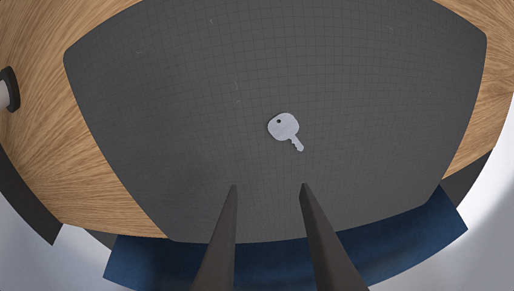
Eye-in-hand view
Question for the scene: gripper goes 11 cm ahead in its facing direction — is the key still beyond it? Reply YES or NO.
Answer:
NO.
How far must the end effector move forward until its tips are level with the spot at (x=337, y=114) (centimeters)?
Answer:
6.9 cm.
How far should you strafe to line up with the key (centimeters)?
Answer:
Right by 1.9 cm.
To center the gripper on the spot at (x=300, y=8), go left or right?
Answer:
Right.
